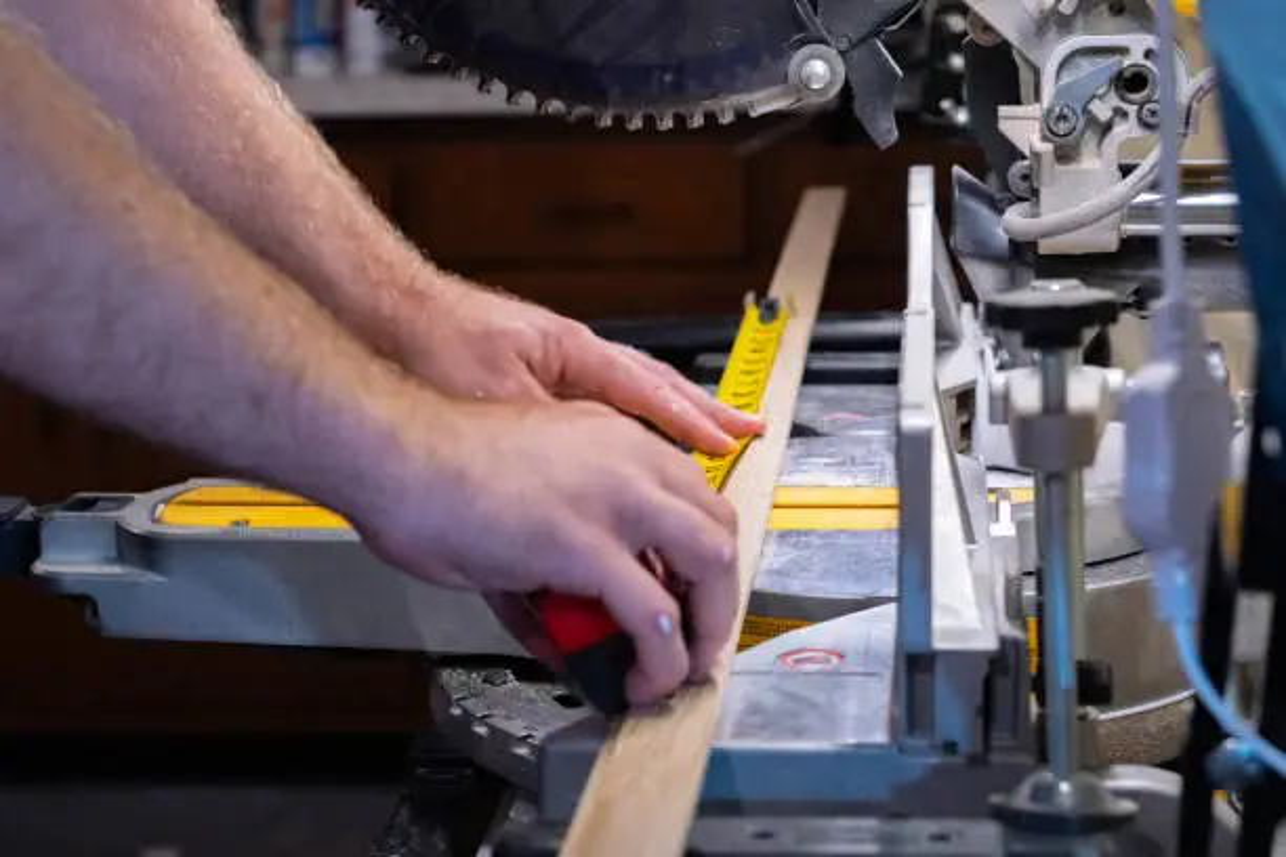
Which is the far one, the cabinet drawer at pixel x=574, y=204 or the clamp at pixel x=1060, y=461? The cabinet drawer.
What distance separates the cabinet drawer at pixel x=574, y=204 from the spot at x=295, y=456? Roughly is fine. Approx. 6 feet.
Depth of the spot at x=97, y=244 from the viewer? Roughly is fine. Approx. 4 feet.
